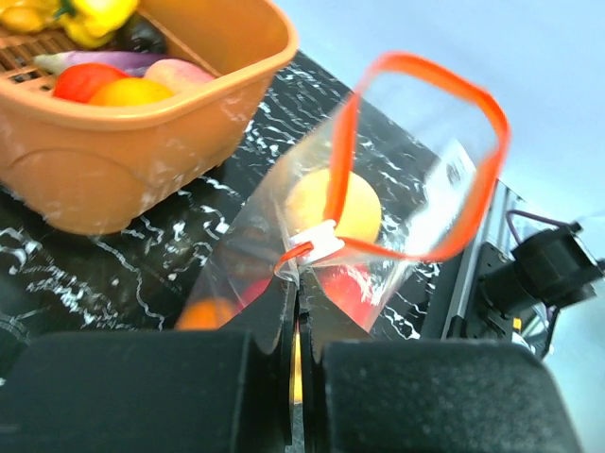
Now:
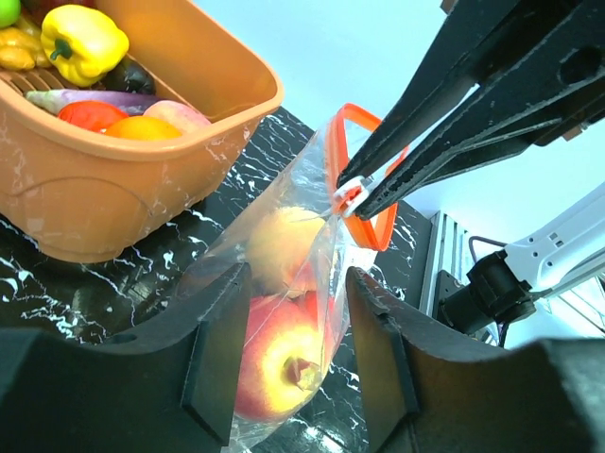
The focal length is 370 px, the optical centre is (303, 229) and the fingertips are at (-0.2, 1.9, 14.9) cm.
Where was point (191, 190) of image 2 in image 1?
[196, 157]
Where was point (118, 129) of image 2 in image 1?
[103, 96]
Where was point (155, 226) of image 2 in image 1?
[161, 197]
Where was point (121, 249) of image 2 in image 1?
[128, 220]
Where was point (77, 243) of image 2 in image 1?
[77, 216]
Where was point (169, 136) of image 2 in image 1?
[154, 101]
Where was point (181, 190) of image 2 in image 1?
[181, 158]
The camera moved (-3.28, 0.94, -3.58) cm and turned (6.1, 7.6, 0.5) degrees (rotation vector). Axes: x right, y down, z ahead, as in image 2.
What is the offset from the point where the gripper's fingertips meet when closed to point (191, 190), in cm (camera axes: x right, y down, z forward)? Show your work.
In image 1: (196, 157)
Lens distortion: small
Corrected for the turn = (196, 157) rotated by (-6.1, -7.6, -0.5) degrees = (142, 196)
Parallax in x = 142 - 191 = -49 px
Pixels from centre = 142 - 303 = -161 px
Depth = (focal length · move right - pixels from centre · move ahead) / parallax = (370 · (-3.28) - (-161) · (-3.58)) / (-49) = (-1213.6 - 576.38) / (-49) = -1789.98 / (-49) = 36.5 cm
Right of the camera = (x - centre x) · depth / focal length = (191 - 303) · 36.5 / 370 = -11.0 cm
Down from the camera = (y - centre y) · depth / focal length = (190 - 229) · 36.5 / 370 = -3.8 cm
From the fingertips = (right, down, depth) - fingertips = (-11.0, -3.8, 36.5) - (-0.2, 1.9, 14.9) = (-10.8, -5.7, 21.6) cm
Between the fingers? no
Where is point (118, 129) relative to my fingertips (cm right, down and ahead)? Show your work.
In image 1: (103, 96)
Lens distortion: small
Corrected for the turn = (103, 96) rotated by (-6.1, -7.6, -0.5) degrees = (41, 132)
Parallax in x = 41 - 118 = -77 px
Pixels from centre = 41 - 303 = -262 px
Depth = (focal length · move right - pixels from centre · move ahead) / parallax = (370 · (-3.28) - (-262) · (-3.58)) / (-77) = (-1213.6 - 937.96) / (-77) = -2151.56 / (-77) = 27.9 cm
Right of the camera ≈ -14.1 cm
Down from the camera ≈ -7.7 cm
From the fingertips = (right, down, depth) - fingertips = (-14.1, -7.7, 27.9) - (-0.2, 1.9, 14.9) = (-13.9, -9.6, 13.0) cm
Between the fingers? no
